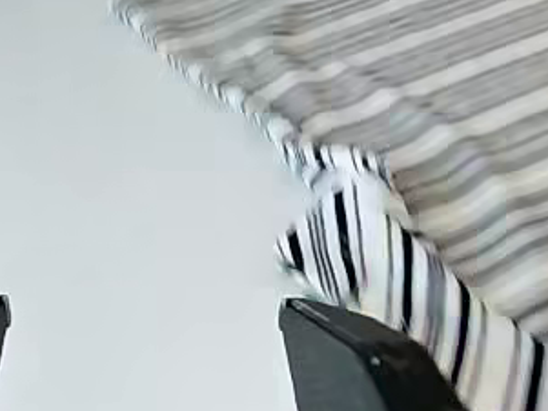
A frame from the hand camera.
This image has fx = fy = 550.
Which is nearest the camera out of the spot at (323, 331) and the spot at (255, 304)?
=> The spot at (323, 331).
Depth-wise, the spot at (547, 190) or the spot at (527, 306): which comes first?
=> Pretty sure it's the spot at (527, 306).
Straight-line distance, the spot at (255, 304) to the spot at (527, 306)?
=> Looks like 0.09 metres.
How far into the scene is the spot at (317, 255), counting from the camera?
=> It's roughly 0.21 metres from the lens.
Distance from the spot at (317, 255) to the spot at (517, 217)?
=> I get 0.08 metres.
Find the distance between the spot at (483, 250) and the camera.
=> The camera is 0.22 metres from the spot at (483, 250).
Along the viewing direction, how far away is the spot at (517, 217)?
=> Looks like 0.23 metres.
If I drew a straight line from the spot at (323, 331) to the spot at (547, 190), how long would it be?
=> Approximately 0.19 metres.
